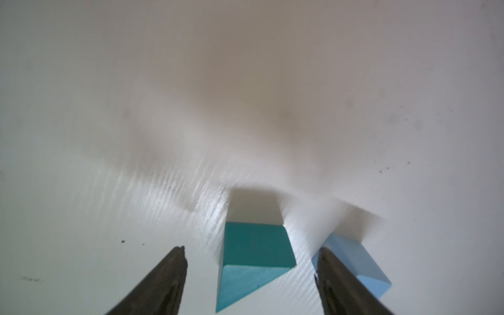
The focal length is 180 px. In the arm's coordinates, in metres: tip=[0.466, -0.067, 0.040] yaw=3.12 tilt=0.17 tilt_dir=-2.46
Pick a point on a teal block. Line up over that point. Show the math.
Teal block: at (258, 257)
Spot straight below the gripper: (251, 253)
Gap right in the picture ≈ 0.004 m
Gap up in the picture ≈ -0.003 m
Picture right, in the arm's axes = (cos(yaw), sin(yaw)) = (cos(3.12), sin(3.12)) = (-1.000, 0.022)
Picture up, in the arm's axes = (-sin(yaw), cos(yaw)) = (-0.022, -1.000)
Move = gap right · picture right + gap up · picture up = 0.004 · (-1.000, 0.022) + (-0.003) · (-0.022, -1.000) = (-0.004, 0.003) m
Goal = tip + move = (0.466, -0.067) + (-0.004, 0.003) = (0.462, -0.064) m
Length of the move = √((-0.004)² + 0.003²) = 0.005 m
Lined up to begin with (within 0.02 m)? 0.005 < 0.02, so yes
